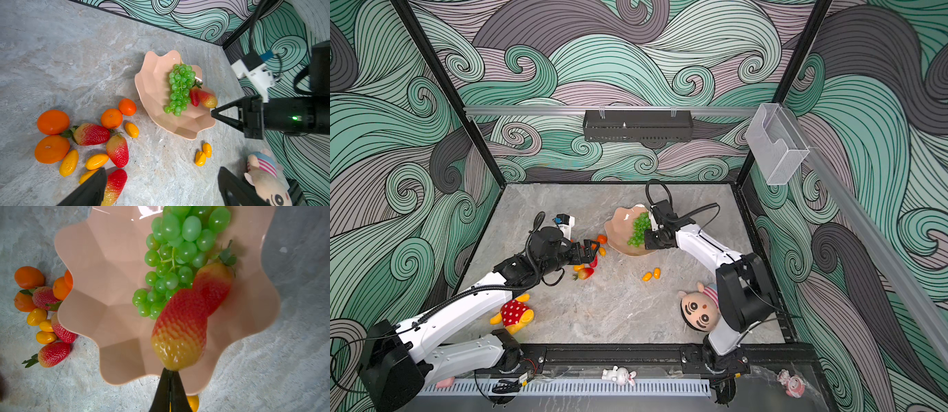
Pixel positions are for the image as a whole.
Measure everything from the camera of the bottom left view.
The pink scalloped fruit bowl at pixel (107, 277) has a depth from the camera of 17.9 cm.
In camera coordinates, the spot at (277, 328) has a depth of 15.3 cm.
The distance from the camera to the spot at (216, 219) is 10.3 cm.
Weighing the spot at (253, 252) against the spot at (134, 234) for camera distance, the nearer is the spot at (253, 252).
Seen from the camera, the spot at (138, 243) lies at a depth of 17.9 cm.
